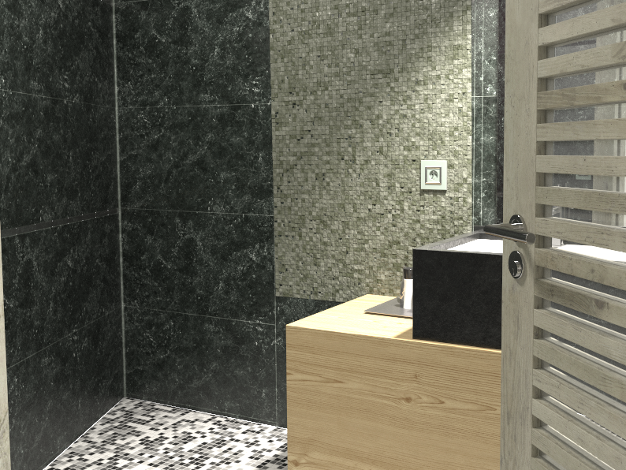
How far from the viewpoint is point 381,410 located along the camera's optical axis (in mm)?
2516

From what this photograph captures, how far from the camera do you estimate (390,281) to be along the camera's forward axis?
3.17 m

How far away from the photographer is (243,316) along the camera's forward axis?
3.67 m

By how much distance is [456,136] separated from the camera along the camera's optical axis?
115 inches

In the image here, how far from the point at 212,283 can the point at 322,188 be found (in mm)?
852

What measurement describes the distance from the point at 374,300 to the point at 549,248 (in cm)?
173

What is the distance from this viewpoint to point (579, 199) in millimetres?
1244

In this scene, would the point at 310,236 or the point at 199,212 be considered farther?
the point at 199,212

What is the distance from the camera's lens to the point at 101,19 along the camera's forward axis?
379 cm

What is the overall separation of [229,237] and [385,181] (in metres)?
0.95

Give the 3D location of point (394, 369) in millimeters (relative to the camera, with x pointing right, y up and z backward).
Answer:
(291, -481, -2470)

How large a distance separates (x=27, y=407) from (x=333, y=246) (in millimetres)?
1441

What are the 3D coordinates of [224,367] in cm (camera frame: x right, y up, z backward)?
(-45, -69, -377)

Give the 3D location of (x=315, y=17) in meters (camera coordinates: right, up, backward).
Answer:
(0.01, 1.02, -3.24)

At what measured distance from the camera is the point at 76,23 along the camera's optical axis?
11.5 feet

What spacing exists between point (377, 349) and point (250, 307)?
4.12 feet

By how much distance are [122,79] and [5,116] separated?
1094 mm

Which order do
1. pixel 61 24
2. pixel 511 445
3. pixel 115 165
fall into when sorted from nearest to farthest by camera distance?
pixel 511 445
pixel 61 24
pixel 115 165

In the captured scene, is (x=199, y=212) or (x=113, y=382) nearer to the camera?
(x=199, y=212)

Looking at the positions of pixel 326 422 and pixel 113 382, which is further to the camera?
pixel 113 382

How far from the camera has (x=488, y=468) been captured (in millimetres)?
2308

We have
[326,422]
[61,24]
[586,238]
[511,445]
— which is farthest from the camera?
[61,24]

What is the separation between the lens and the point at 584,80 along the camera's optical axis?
1243mm
